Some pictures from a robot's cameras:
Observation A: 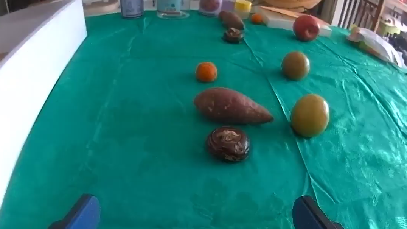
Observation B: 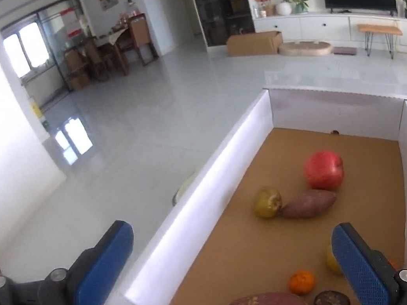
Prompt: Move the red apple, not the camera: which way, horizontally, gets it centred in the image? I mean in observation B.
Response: left

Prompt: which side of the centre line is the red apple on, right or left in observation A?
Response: right

